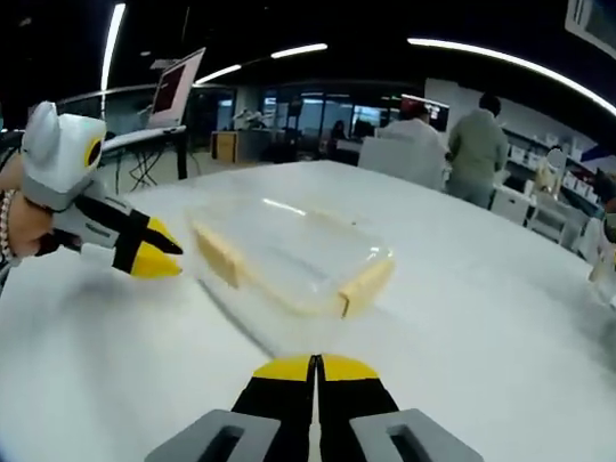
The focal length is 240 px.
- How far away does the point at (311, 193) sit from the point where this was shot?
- around 577 mm
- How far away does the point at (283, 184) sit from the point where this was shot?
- around 628 mm
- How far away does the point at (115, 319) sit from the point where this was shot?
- around 164 mm
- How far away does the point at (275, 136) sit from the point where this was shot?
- around 5329 mm
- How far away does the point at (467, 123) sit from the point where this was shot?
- around 1752 mm
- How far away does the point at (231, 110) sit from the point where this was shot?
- around 5279 mm
